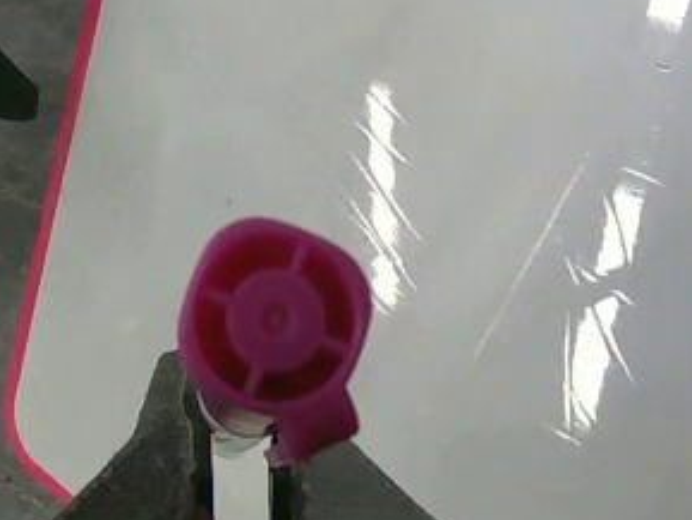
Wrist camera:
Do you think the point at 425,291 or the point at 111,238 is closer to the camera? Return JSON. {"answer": "point at 425,291"}
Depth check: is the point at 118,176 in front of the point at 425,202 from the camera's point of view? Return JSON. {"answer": false}
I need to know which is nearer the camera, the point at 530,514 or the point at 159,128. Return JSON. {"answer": "point at 530,514"}
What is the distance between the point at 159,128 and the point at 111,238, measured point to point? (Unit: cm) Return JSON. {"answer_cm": 4.8}
